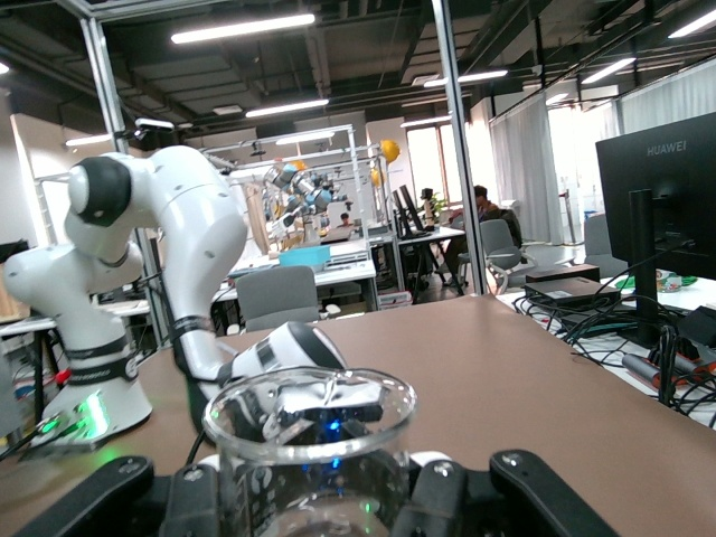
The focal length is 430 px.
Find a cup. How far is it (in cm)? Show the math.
Pixel: (314, 458)
Opposite edges: (218, 451), (407, 451)
Size in pixels = 407 - 218 = 189 px
Real size ≈ 4.7 cm
Depth = focal length · real size / size in pixels = 430 · 4.7 / 189 = 10.7 cm
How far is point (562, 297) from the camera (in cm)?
120.8
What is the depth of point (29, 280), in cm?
76.0
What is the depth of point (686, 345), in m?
0.767
